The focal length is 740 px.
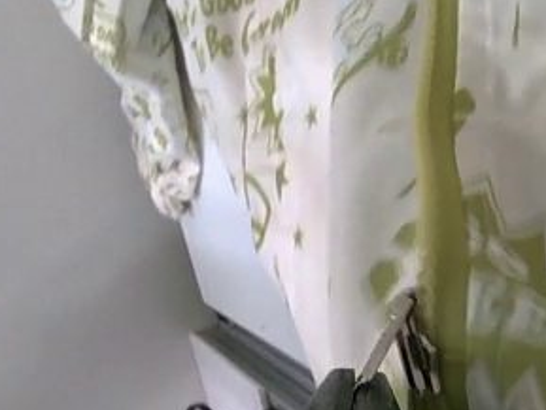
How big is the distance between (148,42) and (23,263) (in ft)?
0.918

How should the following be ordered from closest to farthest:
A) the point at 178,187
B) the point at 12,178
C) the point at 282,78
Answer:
the point at 282,78 < the point at 178,187 < the point at 12,178

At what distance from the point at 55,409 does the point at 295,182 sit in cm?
52.3

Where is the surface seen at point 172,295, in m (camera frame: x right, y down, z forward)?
(-0.093, 0.087, 0.718)

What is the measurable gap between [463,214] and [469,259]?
1.1cm

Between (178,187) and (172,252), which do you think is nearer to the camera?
(178,187)

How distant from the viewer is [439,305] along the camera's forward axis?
18.2 centimetres

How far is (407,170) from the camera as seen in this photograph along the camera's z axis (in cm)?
19.2

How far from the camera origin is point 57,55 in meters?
0.673

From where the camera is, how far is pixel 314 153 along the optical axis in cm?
23.9

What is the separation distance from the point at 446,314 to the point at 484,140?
1.73 inches

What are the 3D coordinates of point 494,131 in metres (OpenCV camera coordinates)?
(0.053, -0.018, 0.175)

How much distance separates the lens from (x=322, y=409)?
0.381ft

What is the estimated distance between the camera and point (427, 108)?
0.620 ft

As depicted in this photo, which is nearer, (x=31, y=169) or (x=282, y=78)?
(x=282, y=78)

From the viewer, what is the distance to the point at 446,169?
18.5 cm

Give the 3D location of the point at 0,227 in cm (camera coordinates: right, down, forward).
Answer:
(-22.6, 2.1, 66.6)

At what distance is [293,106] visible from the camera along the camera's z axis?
0.831ft

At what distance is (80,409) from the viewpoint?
2.291 ft

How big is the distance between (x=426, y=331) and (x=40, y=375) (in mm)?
570

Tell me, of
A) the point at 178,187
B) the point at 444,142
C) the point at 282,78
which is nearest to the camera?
the point at 444,142

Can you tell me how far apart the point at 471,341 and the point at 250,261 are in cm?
32.3
